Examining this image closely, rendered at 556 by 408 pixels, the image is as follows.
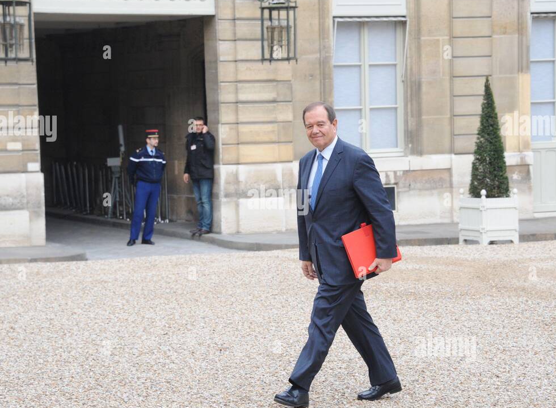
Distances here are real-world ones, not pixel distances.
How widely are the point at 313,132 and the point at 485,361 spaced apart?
237cm

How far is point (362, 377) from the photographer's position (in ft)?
24.1

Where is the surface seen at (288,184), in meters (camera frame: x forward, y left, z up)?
(16.89, -0.16, 0.30)

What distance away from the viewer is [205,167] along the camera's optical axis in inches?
649

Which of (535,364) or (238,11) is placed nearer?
(535,364)

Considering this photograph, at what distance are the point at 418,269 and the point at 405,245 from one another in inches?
121

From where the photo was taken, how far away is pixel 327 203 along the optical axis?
656cm

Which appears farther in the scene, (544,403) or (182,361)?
(182,361)

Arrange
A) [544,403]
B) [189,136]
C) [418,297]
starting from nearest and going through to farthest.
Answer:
[544,403]
[418,297]
[189,136]

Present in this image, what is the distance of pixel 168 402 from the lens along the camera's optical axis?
675cm

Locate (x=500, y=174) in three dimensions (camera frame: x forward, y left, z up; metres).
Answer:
(15.20, -3.11, 0.41)

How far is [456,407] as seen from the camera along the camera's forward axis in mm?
6534

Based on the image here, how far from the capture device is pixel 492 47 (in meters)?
17.9

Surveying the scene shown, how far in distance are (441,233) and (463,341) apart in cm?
776

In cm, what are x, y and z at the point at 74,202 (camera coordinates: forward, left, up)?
(2202, 412, 3)

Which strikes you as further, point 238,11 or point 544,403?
point 238,11

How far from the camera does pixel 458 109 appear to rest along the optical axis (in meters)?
17.8

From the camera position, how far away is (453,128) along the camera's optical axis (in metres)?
17.9

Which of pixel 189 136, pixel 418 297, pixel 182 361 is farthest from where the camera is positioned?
pixel 189 136

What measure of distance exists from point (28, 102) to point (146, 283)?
487 centimetres

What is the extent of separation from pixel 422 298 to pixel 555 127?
9244 mm

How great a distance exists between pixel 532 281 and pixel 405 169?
21.0ft

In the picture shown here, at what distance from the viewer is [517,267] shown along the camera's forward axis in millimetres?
12519
